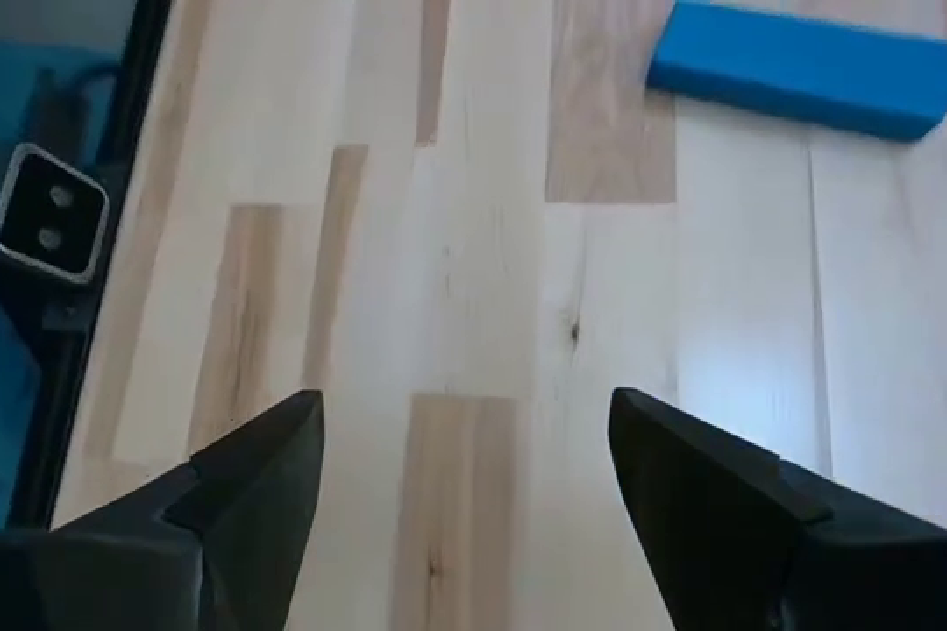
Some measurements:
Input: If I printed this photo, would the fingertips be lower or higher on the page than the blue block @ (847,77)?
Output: lower
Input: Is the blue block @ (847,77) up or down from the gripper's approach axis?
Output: up
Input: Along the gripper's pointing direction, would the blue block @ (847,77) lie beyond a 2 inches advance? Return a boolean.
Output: true
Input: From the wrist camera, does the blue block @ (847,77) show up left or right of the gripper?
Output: right
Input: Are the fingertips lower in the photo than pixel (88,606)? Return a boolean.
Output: false
